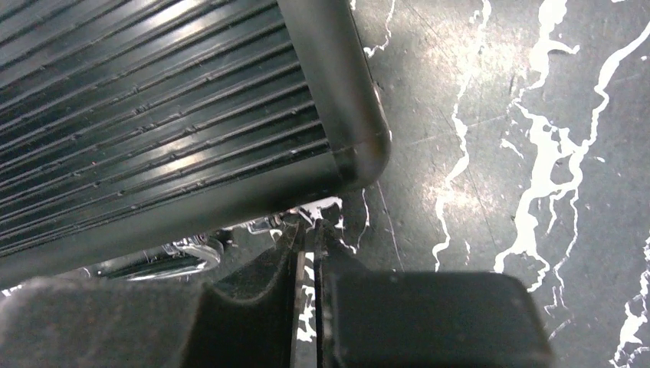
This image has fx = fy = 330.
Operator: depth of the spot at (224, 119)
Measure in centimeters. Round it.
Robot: 9
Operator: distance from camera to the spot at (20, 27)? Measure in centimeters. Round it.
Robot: 9
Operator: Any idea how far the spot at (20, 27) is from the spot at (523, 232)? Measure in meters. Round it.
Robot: 0.19
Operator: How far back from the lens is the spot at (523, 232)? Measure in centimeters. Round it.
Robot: 15
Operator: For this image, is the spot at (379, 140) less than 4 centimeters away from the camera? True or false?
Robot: false
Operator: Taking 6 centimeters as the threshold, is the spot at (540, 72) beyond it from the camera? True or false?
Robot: true
